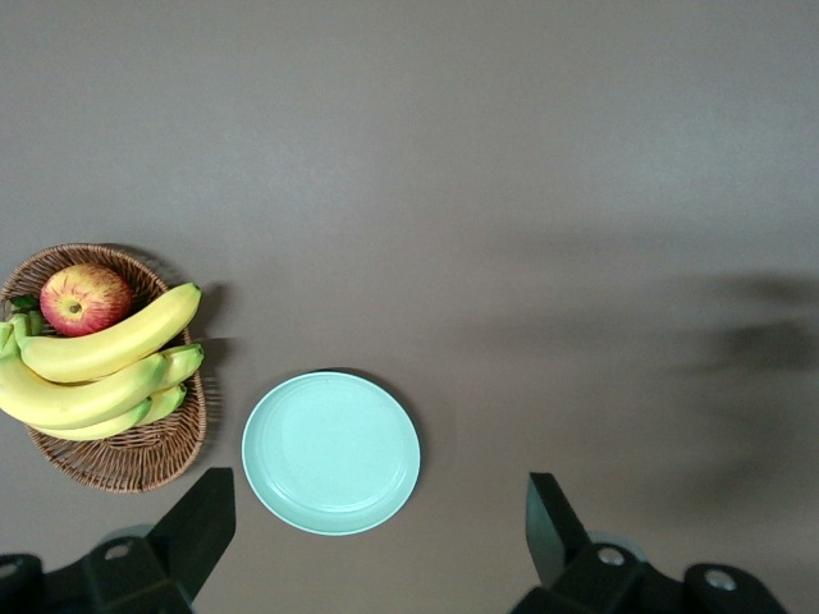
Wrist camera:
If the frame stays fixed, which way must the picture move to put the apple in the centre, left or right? Right
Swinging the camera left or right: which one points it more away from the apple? Right
